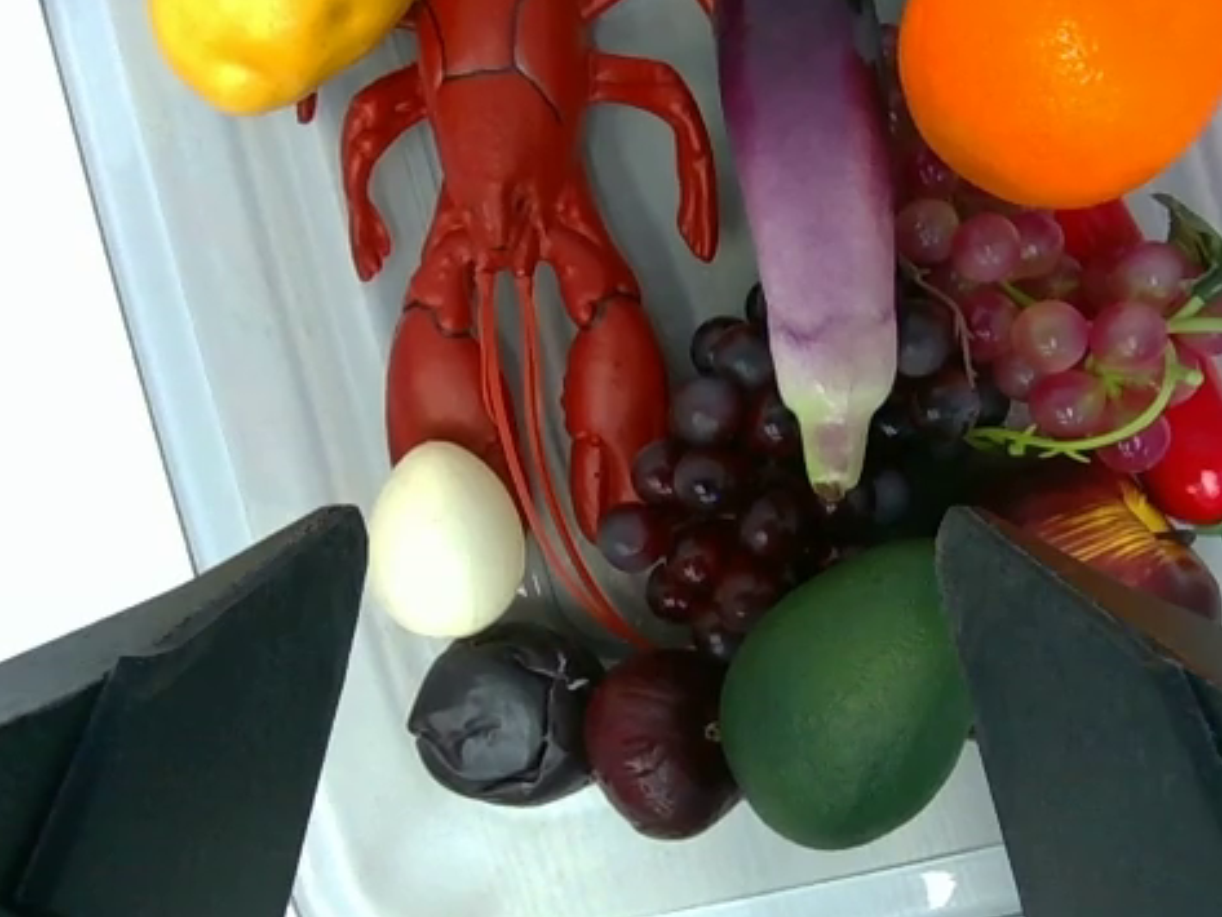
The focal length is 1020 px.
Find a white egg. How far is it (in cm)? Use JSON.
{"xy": [445, 525], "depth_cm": 29.5}
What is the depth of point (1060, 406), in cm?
25.8
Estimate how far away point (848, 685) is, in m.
0.227
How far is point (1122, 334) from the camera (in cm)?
25.0
